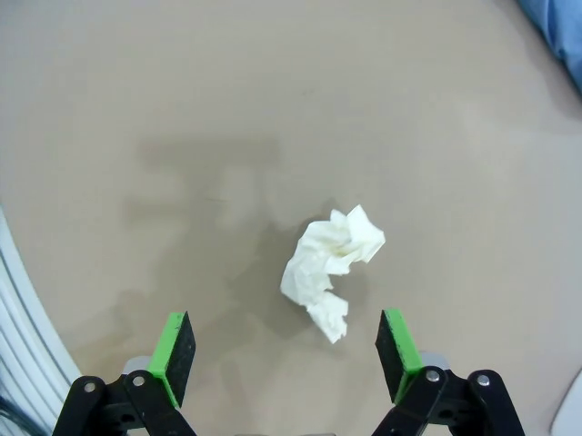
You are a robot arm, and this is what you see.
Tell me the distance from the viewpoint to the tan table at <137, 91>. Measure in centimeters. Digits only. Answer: 16.8
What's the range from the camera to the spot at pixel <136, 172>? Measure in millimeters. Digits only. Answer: 173
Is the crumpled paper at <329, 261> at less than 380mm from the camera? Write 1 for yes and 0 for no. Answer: 1
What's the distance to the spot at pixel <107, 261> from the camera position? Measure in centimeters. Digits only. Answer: 17.3
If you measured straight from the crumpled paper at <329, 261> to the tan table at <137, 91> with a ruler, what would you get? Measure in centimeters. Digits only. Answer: 14.6
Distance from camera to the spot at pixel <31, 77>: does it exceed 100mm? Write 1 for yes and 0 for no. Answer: 1
